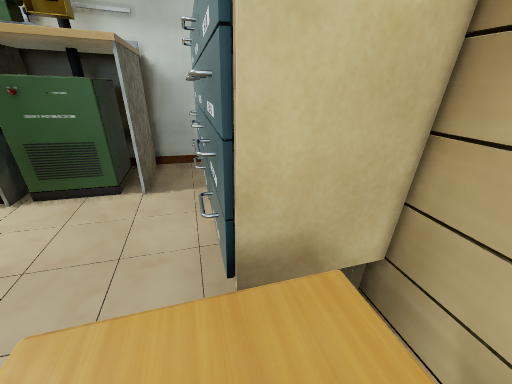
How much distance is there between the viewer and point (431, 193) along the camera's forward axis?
43.4 cm

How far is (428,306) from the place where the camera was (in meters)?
0.461

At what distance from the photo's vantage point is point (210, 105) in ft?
1.496

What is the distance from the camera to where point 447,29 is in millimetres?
345

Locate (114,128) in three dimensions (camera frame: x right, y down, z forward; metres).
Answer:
(-0.949, -0.426, 1.484)

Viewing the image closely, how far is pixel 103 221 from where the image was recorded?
47.08 inches

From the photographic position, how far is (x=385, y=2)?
0.992 feet

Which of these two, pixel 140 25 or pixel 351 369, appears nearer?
pixel 351 369

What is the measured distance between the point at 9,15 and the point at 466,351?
2125 mm

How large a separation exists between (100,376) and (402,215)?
569 millimetres

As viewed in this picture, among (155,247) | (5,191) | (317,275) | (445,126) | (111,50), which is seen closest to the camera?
(317,275)

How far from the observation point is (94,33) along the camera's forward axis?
105.9 cm

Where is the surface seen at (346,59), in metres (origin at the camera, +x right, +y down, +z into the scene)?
(0.131, -0.192, 0.320)

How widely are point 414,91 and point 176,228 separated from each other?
110.2 centimetres

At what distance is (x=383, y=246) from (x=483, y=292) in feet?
0.608

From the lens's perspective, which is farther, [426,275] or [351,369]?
[426,275]

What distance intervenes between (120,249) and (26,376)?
912 millimetres

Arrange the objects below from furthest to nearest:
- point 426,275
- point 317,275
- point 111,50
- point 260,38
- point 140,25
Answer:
1. point 140,25
2. point 111,50
3. point 426,275
4. point 317,275
5. point 260,38

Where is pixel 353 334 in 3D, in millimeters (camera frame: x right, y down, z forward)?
(104, 152, 236)

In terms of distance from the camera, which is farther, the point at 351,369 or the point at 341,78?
the point at 341,78

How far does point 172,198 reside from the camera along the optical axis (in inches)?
57.50

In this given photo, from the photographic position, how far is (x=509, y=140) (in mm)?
321

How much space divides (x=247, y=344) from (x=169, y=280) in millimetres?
732
